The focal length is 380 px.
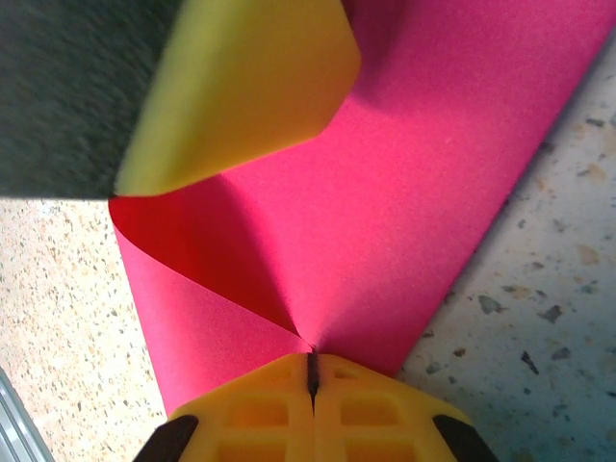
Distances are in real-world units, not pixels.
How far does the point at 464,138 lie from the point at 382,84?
0.019 m

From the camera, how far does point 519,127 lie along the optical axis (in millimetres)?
61

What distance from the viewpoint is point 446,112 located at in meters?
0.066

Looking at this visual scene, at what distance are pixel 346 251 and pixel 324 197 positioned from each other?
1.3 cm

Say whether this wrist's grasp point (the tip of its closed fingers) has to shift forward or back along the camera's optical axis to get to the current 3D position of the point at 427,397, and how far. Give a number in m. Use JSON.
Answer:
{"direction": "back", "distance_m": 0.025}

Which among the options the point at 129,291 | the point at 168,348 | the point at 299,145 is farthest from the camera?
the point at 129,291

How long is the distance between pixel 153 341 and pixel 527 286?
10.2 cm

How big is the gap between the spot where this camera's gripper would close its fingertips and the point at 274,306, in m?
0.020

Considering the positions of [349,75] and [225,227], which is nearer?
[349,75]

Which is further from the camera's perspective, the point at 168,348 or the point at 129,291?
the point at 129,291

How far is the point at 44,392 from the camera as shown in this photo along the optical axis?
21.1 cm

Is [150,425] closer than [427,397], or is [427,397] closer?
[427,397]

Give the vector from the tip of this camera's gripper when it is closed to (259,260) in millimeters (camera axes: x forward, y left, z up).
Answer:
(4, 14, 28)

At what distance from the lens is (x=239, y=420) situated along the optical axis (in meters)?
0.069

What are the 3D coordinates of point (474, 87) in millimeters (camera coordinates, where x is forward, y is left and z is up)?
(63, -28, 25)

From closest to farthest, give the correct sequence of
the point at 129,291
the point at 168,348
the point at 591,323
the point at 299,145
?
the point at 591,323 < the point at 299,145 < the point at 168,348 < the point at 129,291

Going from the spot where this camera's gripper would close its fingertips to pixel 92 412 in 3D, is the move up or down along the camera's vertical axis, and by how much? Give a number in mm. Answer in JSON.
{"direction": "down", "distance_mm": 50}

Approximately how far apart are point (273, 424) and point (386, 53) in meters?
0.073

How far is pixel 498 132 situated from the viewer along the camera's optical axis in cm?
6.3

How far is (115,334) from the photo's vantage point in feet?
0.504

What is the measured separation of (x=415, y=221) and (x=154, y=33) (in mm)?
54

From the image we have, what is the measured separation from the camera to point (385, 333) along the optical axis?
0.265ft

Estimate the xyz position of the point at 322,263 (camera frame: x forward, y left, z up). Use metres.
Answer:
(0.086, -0.003, -0.006)

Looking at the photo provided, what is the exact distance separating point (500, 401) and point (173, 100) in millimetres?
76

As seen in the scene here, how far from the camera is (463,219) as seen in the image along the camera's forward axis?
68mm

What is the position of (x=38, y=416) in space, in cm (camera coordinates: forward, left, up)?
(22.3, 16.2, -10.9)

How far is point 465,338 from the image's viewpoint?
7.3 cm
